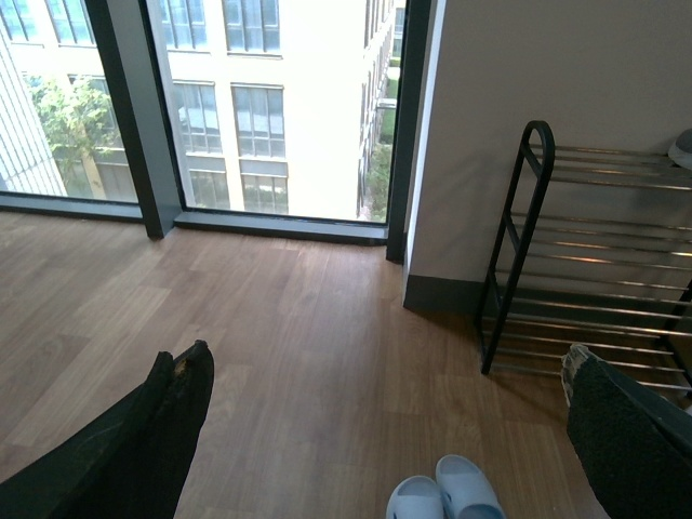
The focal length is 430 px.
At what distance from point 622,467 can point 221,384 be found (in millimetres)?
893

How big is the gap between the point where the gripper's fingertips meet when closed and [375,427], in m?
0.770

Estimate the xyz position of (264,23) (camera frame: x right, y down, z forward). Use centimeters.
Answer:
(-24.8, -73.8, 130.5)

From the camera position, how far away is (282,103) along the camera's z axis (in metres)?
1.450

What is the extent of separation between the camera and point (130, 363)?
0.949m

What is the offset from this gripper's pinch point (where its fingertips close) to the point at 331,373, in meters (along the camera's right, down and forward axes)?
(-0.040, 0.209, 0.818)

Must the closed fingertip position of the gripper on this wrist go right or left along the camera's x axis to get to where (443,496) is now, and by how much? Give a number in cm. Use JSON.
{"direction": "right", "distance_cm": 14.8}

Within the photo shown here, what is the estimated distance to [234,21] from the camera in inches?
52.01

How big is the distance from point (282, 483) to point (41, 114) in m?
1.715

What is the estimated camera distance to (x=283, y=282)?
3.904 feet

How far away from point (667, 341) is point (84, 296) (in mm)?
1470

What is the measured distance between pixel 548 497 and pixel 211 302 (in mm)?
847

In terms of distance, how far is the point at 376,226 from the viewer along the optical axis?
4.879 ft

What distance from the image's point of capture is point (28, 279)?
1182 millimetres

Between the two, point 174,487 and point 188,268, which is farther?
point 188,268

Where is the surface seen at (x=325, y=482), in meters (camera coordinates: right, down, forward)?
(-0.034, 0.368, 0.727)

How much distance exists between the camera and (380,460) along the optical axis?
0.768 meters

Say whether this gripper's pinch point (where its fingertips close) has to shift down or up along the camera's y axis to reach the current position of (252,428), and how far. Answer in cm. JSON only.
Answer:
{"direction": "down", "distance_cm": 28.6}

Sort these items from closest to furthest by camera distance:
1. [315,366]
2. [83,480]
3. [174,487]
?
[83,480], [174,487], [315,366]

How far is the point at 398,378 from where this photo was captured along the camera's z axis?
909 mm

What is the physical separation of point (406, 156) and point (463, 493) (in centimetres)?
81.6

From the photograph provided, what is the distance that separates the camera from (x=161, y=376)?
0.082 meters

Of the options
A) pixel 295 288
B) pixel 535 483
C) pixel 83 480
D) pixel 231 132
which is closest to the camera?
pixel 83 480

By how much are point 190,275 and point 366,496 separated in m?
0.777

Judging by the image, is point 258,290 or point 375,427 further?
point 258,290

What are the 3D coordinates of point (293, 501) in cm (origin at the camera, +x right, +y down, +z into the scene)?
(-8.5, 38.4, 69.8)

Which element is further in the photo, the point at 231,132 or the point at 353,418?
the point at 231,132
